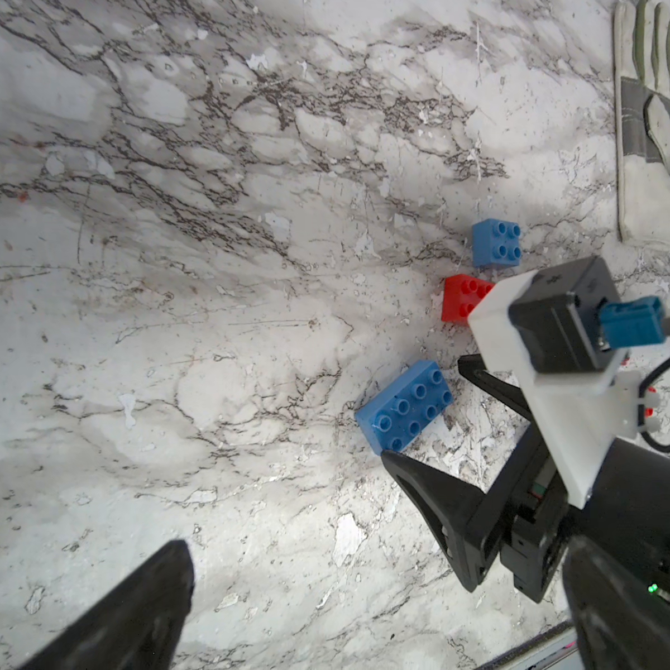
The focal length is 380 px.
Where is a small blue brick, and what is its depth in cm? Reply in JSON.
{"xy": [497, 242], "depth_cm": 28.7}
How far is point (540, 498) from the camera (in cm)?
16.9
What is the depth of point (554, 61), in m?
0.35
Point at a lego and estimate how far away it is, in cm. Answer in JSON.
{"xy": [403, 405], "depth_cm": 23.4}
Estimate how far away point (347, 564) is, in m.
0.25
